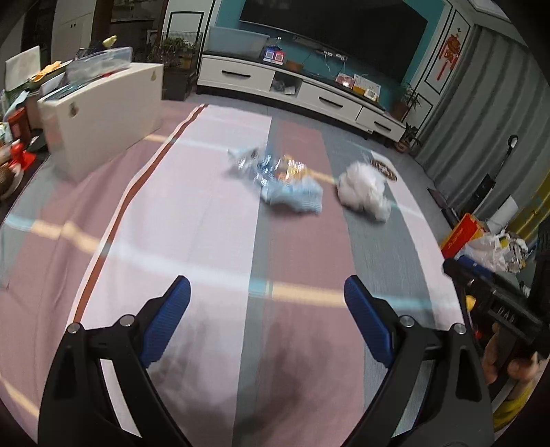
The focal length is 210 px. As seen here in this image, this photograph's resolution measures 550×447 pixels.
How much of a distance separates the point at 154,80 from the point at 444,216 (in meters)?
2.127

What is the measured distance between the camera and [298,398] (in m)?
0.127

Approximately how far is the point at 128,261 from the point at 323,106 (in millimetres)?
1842

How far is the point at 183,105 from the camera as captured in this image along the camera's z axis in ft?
1.242

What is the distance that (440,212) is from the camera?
1.425 m

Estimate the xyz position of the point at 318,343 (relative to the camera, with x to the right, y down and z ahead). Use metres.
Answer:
(0.047, 0.111, 0.164)

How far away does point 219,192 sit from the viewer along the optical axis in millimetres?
247

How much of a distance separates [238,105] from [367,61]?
4.269ft

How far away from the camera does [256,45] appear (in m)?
1.223

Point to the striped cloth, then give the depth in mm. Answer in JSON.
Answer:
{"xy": [193, 220], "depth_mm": 212}

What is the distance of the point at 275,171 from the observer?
273mm

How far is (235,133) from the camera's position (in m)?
0.347

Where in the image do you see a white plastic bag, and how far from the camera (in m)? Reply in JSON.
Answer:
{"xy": [364, 189], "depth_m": 0.261}

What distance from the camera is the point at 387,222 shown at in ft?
1.016

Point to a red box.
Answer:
(462, 237)

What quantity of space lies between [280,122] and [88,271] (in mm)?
439

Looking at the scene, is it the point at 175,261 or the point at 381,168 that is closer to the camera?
the point at 175,261

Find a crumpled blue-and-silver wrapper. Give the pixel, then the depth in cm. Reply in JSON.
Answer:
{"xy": [282, 182], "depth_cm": 24.3}

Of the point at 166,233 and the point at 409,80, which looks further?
the point at 409,80

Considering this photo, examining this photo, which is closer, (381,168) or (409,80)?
(381,168)

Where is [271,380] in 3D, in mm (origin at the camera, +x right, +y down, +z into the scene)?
(4, 128, 134)

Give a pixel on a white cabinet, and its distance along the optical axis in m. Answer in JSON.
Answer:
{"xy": [100, 117], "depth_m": 0.173}
